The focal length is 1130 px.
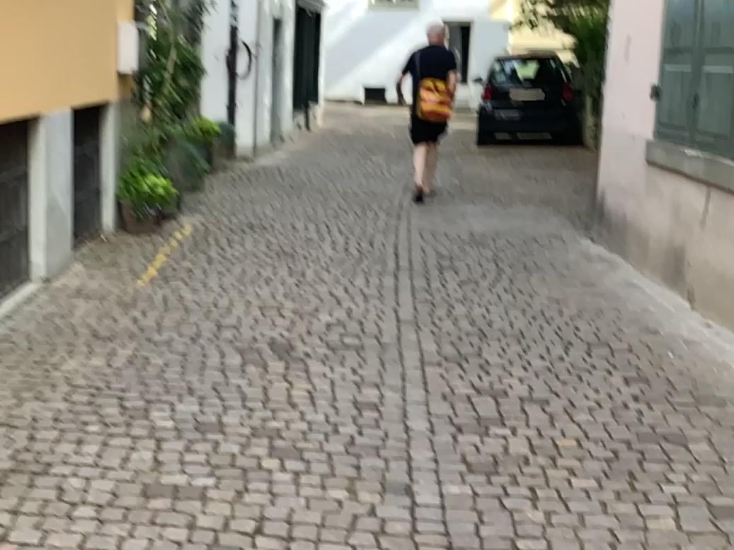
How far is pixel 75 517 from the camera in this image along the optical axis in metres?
3.36

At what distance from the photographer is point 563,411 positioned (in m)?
4.68

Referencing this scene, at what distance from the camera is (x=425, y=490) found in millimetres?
3789

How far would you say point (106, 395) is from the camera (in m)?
4.48

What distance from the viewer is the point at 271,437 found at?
4163 millimetres

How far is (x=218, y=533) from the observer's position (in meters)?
3.35

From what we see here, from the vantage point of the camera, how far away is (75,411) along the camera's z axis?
427 centimetres

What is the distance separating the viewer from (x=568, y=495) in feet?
12.5
